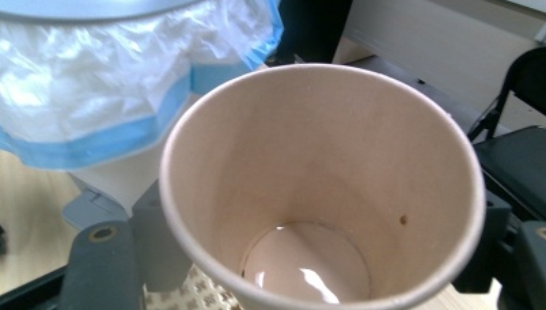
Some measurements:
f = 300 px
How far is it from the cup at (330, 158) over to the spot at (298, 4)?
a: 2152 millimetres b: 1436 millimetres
b
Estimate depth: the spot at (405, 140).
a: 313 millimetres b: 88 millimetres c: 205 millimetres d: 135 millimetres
b
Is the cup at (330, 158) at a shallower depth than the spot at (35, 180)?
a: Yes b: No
a
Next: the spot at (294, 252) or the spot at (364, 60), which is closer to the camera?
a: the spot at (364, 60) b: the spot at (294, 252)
b
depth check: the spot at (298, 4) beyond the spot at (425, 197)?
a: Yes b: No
a
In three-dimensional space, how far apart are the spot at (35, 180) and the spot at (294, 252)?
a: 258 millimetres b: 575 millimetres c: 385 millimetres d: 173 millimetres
c
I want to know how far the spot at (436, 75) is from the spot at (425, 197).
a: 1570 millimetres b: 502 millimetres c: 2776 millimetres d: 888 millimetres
a
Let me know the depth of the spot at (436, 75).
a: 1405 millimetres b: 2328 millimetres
a
